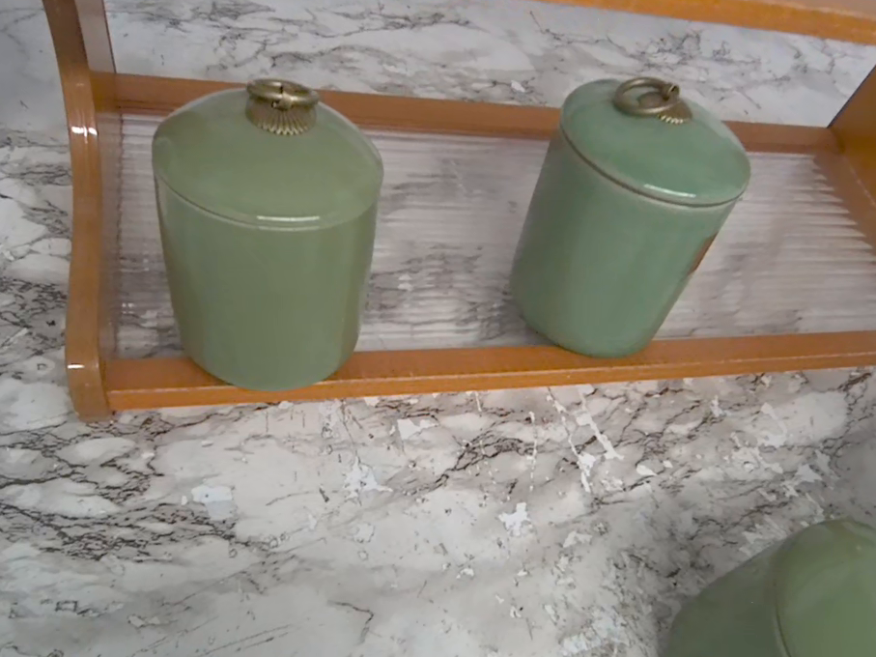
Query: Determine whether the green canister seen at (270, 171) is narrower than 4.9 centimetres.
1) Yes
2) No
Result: 2
